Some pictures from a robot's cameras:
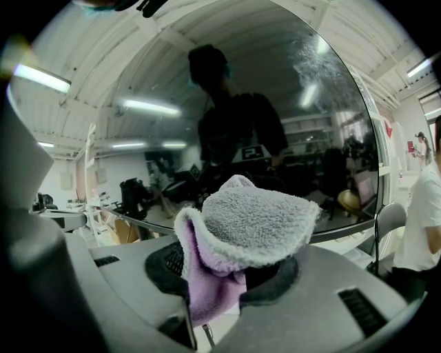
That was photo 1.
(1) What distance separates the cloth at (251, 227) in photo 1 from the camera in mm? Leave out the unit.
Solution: 55
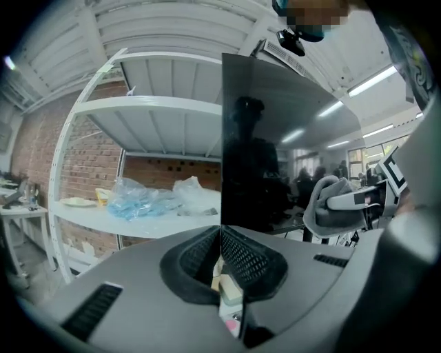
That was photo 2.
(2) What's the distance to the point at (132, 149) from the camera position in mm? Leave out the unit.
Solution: 718
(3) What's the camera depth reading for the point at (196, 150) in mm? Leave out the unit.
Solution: 839
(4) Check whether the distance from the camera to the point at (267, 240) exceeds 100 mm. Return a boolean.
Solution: False
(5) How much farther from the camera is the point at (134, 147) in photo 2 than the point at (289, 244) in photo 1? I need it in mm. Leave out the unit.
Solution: 653
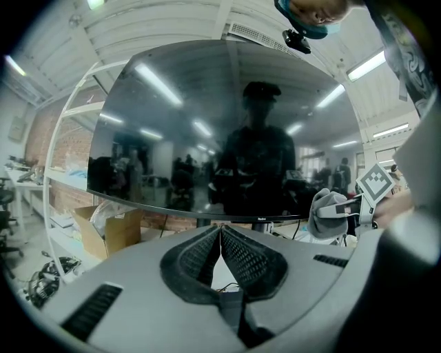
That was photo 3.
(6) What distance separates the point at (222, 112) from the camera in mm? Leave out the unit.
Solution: 249
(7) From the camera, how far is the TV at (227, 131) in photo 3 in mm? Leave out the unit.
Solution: 250
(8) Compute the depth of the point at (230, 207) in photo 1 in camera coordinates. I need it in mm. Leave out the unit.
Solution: 65
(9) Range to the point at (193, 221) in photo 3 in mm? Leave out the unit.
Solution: 1035
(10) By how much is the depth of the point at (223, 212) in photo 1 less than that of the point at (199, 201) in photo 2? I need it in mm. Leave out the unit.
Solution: 358
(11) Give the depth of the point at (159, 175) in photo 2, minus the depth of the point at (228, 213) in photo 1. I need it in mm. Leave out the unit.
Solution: 812
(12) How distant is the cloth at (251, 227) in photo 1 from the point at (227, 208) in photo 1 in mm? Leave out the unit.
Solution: 19
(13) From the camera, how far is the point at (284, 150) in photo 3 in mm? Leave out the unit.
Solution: 246
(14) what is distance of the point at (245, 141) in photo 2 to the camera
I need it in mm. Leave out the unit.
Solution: 276
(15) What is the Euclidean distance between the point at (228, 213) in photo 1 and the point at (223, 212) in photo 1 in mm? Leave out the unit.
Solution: 3
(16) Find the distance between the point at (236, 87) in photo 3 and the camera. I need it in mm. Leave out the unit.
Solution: 245
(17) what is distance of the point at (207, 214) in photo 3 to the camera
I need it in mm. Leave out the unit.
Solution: 251
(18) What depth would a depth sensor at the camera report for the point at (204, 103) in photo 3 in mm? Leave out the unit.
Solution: 250
